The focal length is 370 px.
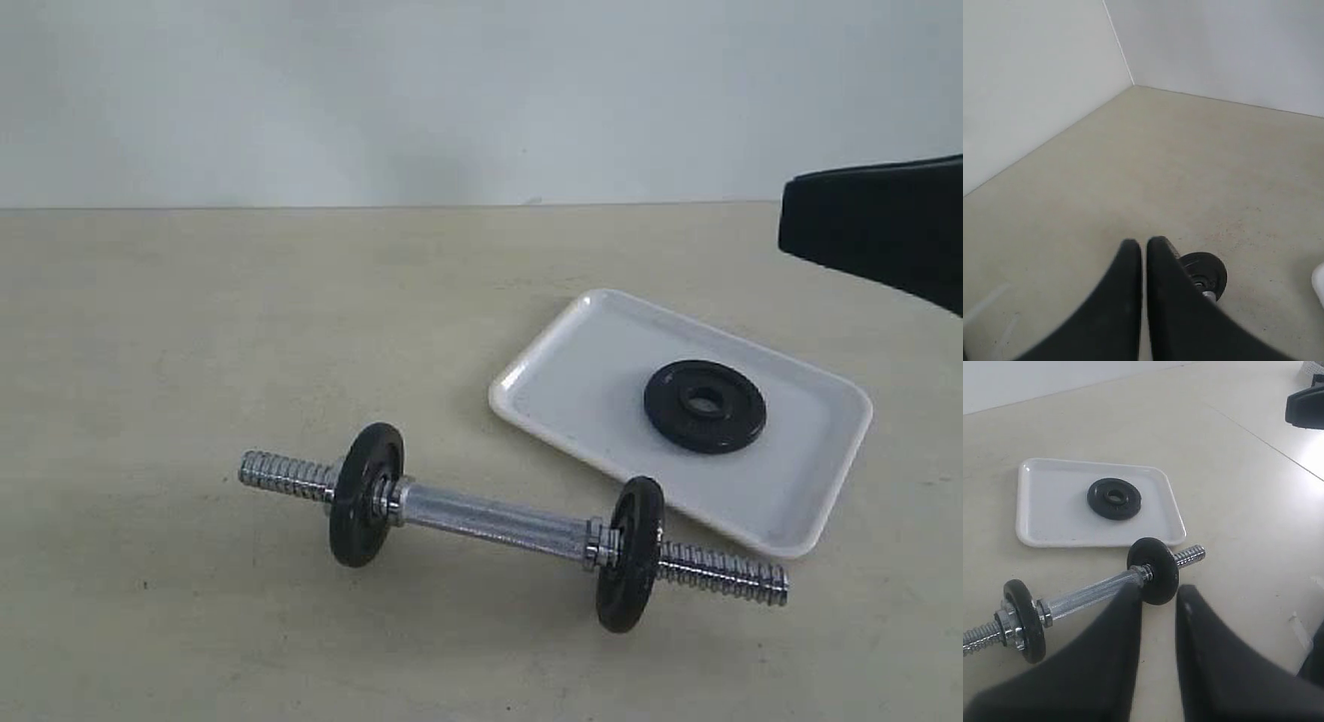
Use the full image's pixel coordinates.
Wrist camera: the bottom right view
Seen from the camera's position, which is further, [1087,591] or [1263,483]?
[1263,483]

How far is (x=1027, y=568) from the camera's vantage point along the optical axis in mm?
519

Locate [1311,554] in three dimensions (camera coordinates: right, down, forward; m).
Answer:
(0.297, 0.023, 0.643)

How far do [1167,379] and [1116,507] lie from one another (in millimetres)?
531

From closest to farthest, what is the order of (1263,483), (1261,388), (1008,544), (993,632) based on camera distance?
(993,632) → (1008,544) → (1263,483) → (1261,388)

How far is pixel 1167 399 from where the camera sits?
90.0 centimetres

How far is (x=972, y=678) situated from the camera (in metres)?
0.422

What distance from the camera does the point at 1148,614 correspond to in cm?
50.8

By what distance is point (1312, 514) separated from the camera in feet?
2.354

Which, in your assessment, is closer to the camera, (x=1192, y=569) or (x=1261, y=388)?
(x=1192, y=569)

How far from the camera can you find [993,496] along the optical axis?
23.20 inches

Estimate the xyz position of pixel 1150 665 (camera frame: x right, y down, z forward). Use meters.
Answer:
(0.009, 0.152, 0.464)

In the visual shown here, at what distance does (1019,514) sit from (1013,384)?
316mm

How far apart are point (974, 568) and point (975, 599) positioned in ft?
0.151

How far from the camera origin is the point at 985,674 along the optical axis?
42.6 cm

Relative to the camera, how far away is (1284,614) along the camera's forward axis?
550 millimetres

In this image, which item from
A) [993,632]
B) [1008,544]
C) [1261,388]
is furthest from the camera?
[1261,388]

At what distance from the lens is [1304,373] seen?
3.953ft

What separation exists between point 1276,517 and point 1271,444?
25.8 cm

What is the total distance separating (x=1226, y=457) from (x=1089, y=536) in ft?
1.240

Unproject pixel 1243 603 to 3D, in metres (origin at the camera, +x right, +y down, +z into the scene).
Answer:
(0.149, 0.092, 0.548)

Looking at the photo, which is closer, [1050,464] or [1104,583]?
[1104,583]

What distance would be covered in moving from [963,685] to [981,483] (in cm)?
31.5
